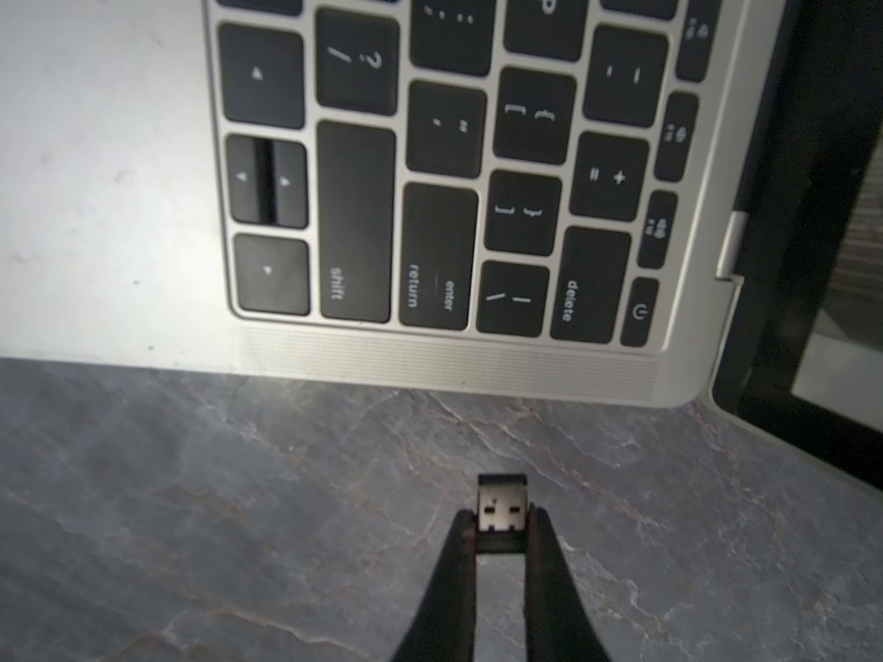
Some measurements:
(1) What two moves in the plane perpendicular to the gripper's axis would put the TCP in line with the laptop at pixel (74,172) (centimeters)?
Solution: 8.4 cm left, then 8.0 cm up.
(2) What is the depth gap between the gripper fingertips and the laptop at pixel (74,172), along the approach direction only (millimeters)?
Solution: 15 mm.
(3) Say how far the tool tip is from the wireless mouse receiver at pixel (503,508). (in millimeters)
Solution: 10 mm.
